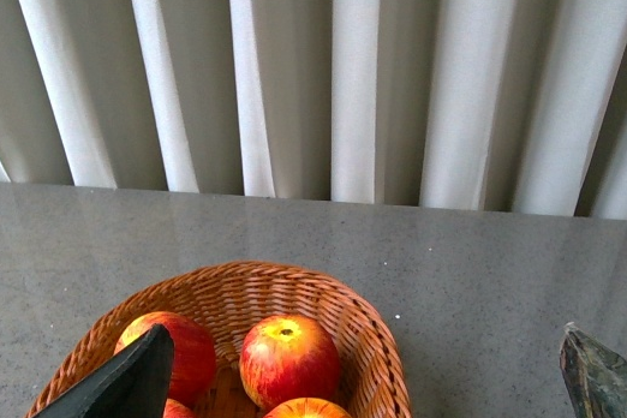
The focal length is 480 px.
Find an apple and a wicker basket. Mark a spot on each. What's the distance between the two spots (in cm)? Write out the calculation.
Apple: pixel (288, 360), depth ≈ 32.1 cm
Wicker basket: pixel (227, 297), depth ≈ 42.7 cm
Difference in the image plane ≈ 6.8 cm
Depth difference = 42.7 - 32.1 = 10.6 cm
Distance = sqrt(difference in the image plane^2 + depth difference^2) = sqrt(6.8^2 + 10.6^2) = 12.6 cm
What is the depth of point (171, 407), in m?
0.286
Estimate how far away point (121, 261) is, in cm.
56.3
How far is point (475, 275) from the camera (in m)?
0.538
